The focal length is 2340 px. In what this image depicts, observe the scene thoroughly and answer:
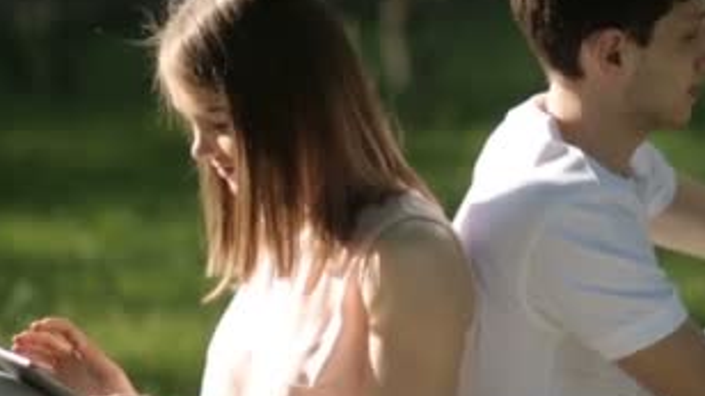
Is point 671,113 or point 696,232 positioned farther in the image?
point 696,232

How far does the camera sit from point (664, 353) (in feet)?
10.1

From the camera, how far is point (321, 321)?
10.1 ft

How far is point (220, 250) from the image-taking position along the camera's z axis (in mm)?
3278

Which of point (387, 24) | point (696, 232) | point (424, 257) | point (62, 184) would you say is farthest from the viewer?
point (387, 24)

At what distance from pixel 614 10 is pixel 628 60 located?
0.07 metres

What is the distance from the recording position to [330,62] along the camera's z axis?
3.05 meters

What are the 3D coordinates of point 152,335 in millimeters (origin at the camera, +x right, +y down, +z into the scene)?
(-503, 346, 5931)

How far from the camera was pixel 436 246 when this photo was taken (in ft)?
9.80

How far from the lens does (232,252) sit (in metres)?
3.23

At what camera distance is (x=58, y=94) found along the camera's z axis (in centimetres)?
1055

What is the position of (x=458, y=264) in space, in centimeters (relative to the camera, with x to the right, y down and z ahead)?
(14, 8, 299)

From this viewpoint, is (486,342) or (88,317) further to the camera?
(88,317)

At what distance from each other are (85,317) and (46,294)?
28 cm

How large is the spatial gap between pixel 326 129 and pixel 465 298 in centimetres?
29

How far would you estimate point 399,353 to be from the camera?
296cm

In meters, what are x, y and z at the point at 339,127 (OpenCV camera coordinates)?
(-0.02, -0.09, 3.05)

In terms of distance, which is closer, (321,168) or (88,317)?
(321,168)

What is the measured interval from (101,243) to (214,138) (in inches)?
162

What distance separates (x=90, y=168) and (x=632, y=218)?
18.7 ft

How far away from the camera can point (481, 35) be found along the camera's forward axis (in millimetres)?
13368

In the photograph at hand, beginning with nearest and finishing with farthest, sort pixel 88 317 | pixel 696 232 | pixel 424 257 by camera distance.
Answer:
pixel 424 257 < pixel 696 232 < pixel 88 317

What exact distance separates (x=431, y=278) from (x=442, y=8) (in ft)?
27.7
